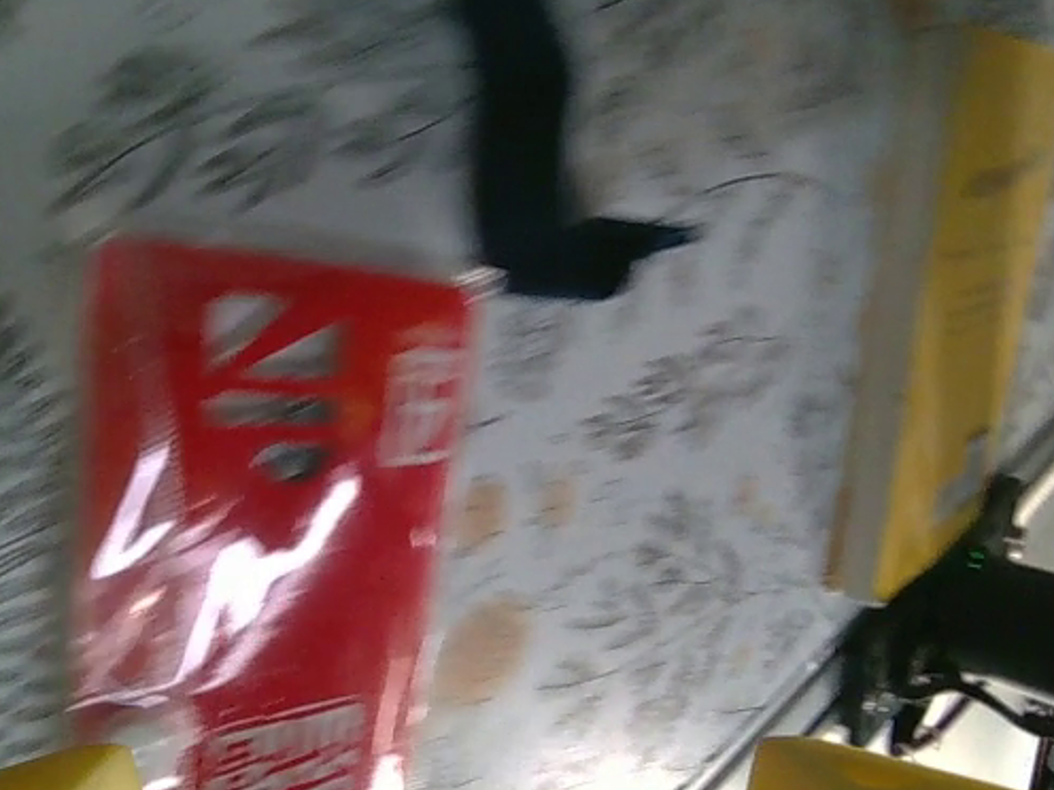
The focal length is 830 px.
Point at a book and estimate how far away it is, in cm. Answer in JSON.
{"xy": [978, 139], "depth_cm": 29.1}
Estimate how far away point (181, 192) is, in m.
0.13
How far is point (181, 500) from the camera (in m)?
0.14
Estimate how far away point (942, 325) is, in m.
0.31
